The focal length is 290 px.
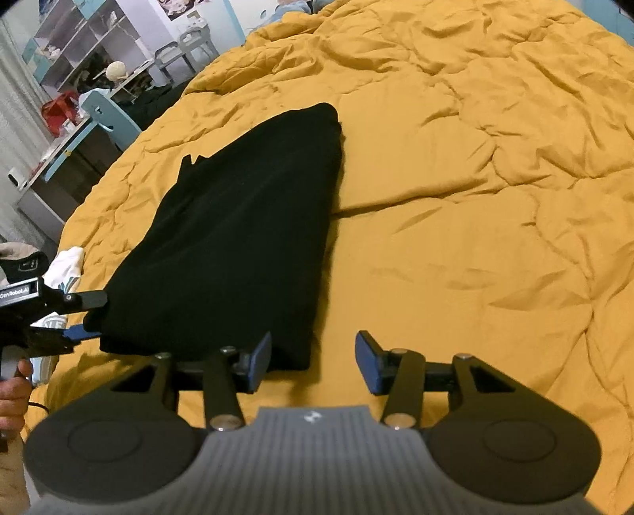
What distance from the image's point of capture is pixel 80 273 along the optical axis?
47.4 cm

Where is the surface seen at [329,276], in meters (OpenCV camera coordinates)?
(0.015, 0.008, 0.254)

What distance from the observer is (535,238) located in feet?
0.632

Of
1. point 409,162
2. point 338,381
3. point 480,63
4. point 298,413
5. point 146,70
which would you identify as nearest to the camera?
point 298,413

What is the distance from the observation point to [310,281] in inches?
8.90

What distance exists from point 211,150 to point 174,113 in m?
0.403

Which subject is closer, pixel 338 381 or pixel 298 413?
pixel 298 413

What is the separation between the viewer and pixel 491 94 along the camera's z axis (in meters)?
0.322

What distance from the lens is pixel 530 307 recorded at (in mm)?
164

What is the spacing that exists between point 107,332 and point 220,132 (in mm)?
459

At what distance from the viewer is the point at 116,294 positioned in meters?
0.250

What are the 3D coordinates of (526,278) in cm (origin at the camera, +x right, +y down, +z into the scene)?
(15.5, 0.8, 17.6)

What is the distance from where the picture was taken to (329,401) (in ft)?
0.618

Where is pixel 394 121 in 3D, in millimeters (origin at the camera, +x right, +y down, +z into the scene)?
(113, -201, 368)

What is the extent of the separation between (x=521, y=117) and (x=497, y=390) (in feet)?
1.241

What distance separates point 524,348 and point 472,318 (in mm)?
45

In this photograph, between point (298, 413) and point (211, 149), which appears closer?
point (298, 413)

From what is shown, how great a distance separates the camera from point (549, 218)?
0.198m

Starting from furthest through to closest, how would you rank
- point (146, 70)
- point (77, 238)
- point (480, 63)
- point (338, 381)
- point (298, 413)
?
point (146, 70) → point (77, 238) → point (480, 63) → point (338, 381) → point (298, 413)

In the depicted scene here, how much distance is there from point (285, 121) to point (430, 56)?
33.2 cm

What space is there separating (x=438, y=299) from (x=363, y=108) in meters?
0.348

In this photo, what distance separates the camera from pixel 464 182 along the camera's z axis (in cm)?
26.6
